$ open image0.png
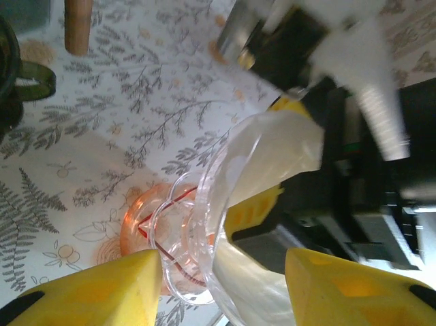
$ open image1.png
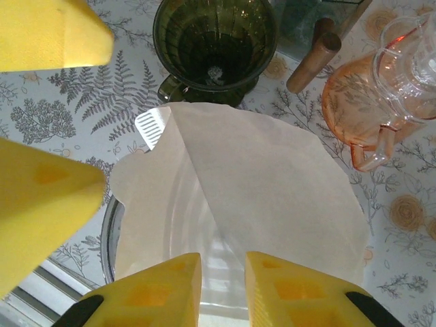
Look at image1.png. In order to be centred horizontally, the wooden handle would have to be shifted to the left.
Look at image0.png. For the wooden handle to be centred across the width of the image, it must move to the right.
